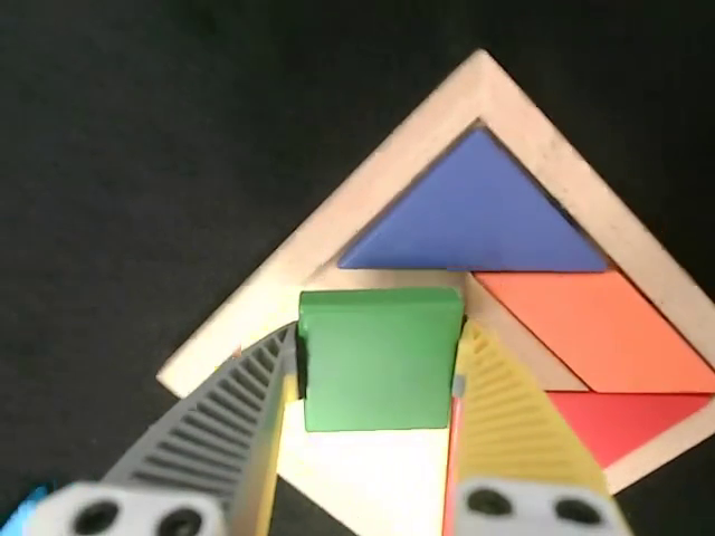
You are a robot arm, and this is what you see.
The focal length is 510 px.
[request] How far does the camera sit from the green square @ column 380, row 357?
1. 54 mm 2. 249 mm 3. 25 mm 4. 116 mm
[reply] 4.
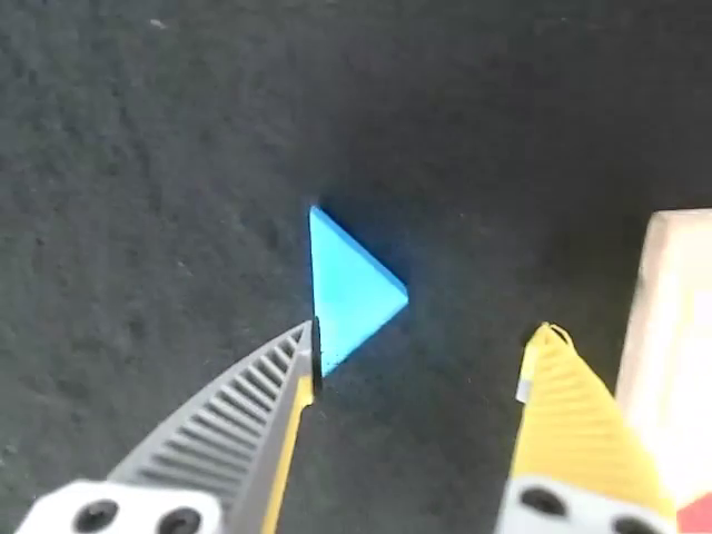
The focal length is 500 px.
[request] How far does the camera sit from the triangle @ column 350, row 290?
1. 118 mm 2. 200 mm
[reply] 1.
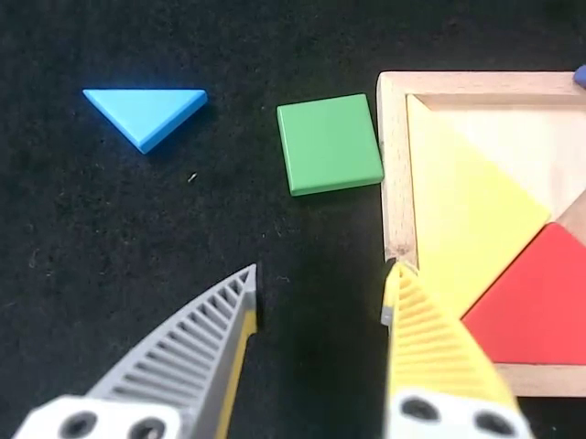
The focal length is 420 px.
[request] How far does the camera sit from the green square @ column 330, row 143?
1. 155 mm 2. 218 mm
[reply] 1.
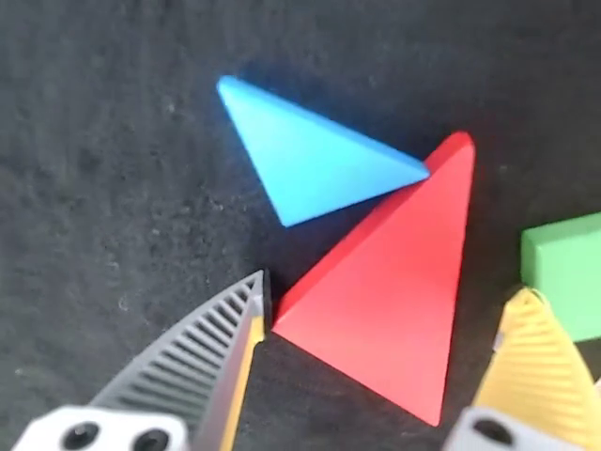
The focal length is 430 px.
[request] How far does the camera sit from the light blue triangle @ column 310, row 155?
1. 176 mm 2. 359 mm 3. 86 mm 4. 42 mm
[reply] 3.
